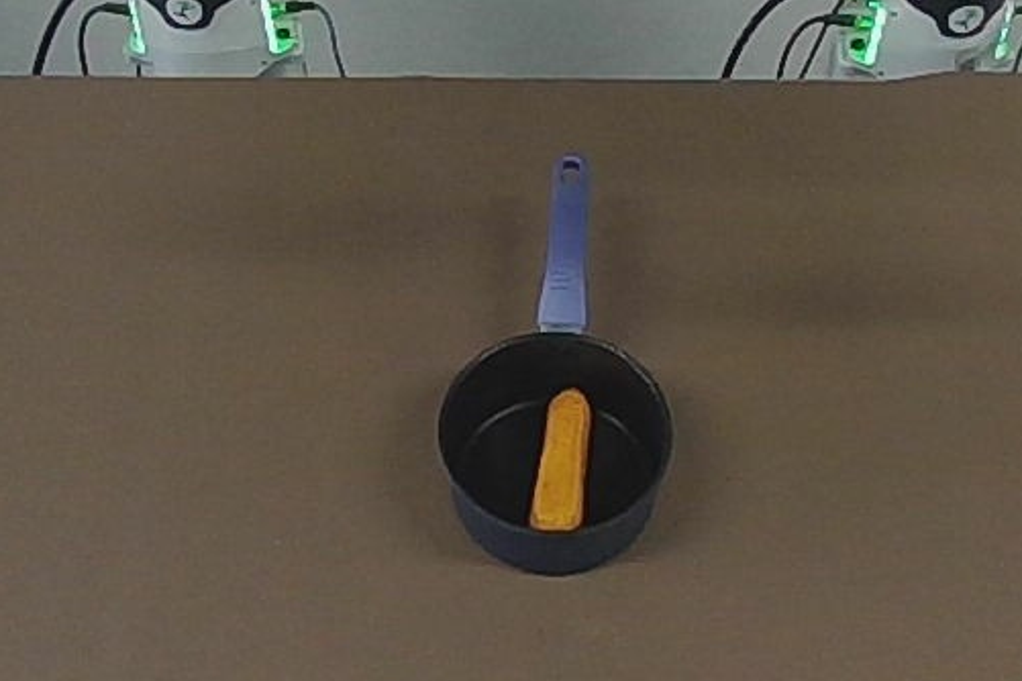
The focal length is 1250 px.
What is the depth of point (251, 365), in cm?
104.2
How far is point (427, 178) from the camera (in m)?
1.169
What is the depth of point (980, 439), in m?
1.006
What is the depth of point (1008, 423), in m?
1.015
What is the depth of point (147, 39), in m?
1.360
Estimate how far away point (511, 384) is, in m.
0.999
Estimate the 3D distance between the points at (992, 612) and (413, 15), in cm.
139.2
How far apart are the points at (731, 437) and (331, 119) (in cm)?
50.0
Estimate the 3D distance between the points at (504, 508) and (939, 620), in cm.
33.2
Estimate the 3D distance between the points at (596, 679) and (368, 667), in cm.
16.2
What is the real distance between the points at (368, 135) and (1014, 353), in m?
0.618
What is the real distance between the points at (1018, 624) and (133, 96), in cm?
92.1
